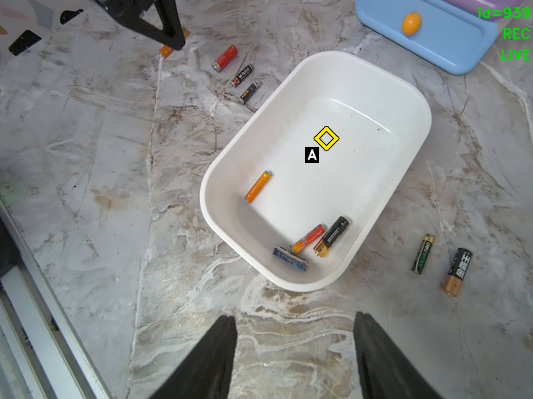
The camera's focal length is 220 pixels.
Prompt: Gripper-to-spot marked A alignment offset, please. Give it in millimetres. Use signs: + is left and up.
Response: (-39, +19)

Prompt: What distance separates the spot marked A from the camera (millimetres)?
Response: 306

